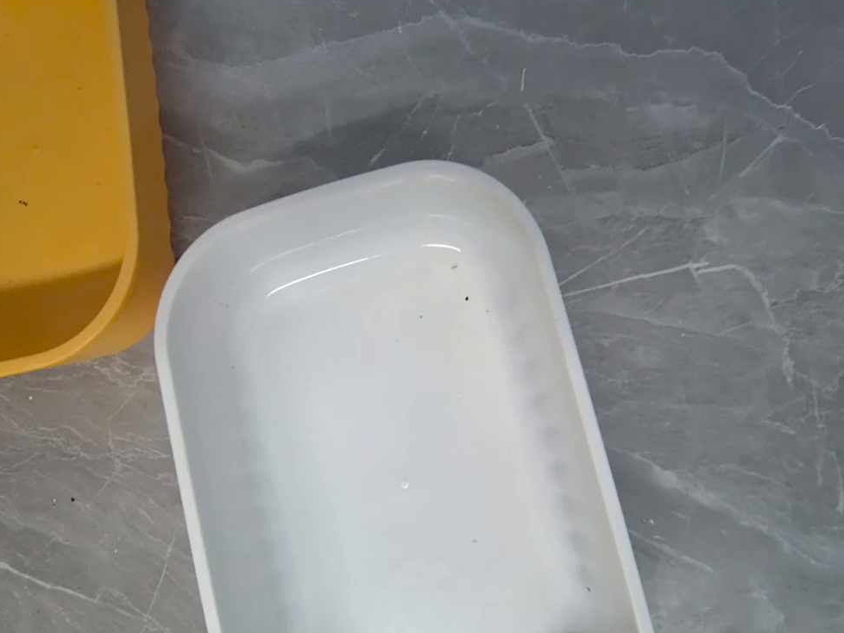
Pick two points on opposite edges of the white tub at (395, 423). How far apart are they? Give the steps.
Actual span ≈ 16.3 cm
Edge pixels: (197, 577), (610, 469)
Span in pixels = √((610 − 197)² + (577 − 469)²) = 427 px
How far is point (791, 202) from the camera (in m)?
0.290
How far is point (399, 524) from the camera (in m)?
0.286
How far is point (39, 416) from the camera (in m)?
0.306
